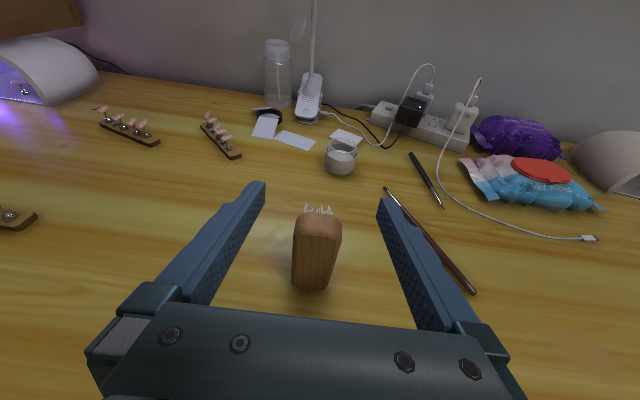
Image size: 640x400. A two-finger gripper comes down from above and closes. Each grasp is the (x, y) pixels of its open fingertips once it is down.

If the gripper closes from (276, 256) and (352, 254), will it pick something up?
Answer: Yes

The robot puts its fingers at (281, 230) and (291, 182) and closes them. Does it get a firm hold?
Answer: No

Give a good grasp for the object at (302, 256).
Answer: [[283, 224], [354, 272]]

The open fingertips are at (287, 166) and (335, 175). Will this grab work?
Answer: No

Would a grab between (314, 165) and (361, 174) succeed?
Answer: Yes

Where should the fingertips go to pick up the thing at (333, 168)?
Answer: [[316, 161], [356, 178]]

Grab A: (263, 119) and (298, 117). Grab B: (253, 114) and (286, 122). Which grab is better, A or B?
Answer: B

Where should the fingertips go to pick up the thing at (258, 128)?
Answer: [[248, 118], [285, 125]]

